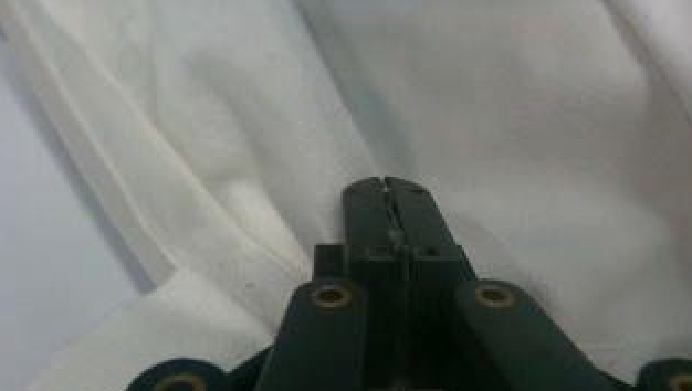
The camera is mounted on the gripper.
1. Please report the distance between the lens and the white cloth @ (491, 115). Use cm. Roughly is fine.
12 cm.
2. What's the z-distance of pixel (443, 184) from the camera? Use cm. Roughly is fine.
12 cm.
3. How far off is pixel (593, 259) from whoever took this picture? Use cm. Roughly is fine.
10 cm.
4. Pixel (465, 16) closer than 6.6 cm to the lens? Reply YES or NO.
NO.
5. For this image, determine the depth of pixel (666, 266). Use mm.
104 mm.
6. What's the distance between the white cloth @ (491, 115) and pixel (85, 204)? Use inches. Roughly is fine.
5 in.
